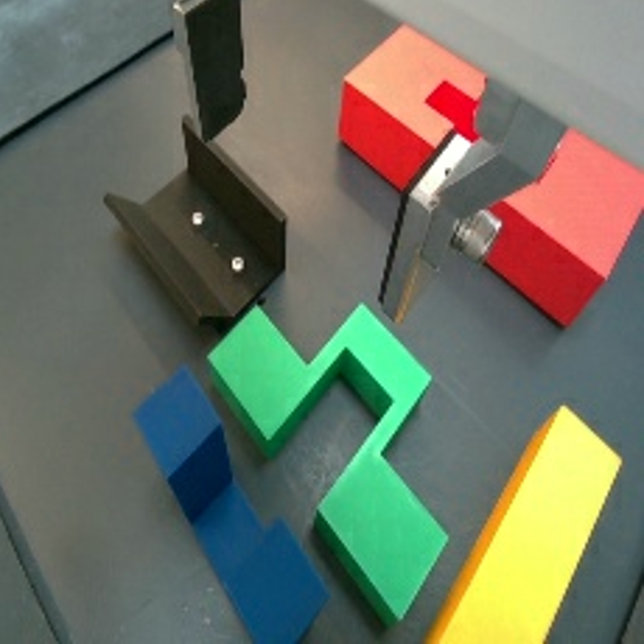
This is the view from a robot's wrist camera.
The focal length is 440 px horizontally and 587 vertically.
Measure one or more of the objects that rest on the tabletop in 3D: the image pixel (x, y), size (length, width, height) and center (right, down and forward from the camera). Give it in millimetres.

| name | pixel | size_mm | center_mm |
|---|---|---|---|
| green block | [379, 530] | [158, 102, 30] | [13, 42, 295] |

